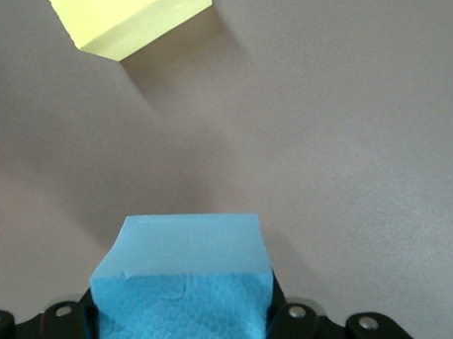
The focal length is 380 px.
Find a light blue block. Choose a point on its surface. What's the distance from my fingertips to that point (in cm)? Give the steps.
Where the fingertips would meet: at (189, 290), depth ≈ 16.4 cm
Light blue block: at (181, 287), depth ≈ 11.6 cm
Ahead = object depth - fingertip depth = 11.6 - 16.4 = -4.8 cm
Right of the fingertips ≈ 0.1 cm
Down from the fingertips ≈ -1.9 cm
Straight-line distance = √(ahead² + right² + down²) = √((-4.8)² + 0.1² + (-1.9)²) = 5.2 cm
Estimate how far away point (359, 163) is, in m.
0.22
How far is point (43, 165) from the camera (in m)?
0.23
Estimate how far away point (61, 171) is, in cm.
22.9
